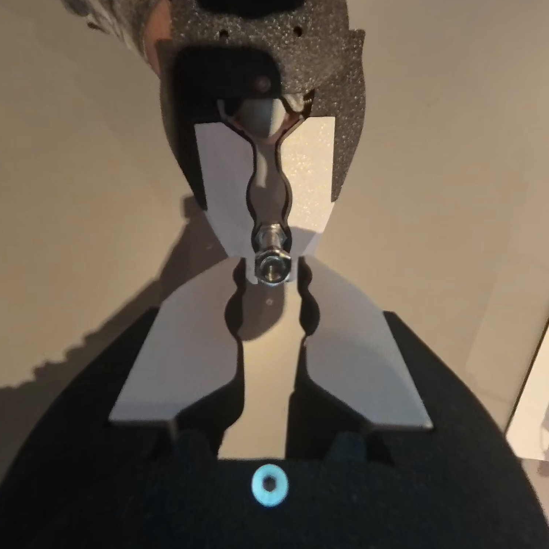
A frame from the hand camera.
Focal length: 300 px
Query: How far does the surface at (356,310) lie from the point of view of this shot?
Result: 94 mm
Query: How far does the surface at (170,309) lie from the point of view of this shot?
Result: 93 mm
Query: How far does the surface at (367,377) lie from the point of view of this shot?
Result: 72 mm
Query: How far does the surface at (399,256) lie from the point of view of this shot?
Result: 296 mm
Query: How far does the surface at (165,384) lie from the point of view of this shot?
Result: 69 mm
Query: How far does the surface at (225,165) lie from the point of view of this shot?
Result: 147 mm
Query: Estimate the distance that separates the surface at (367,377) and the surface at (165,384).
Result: 48 mm
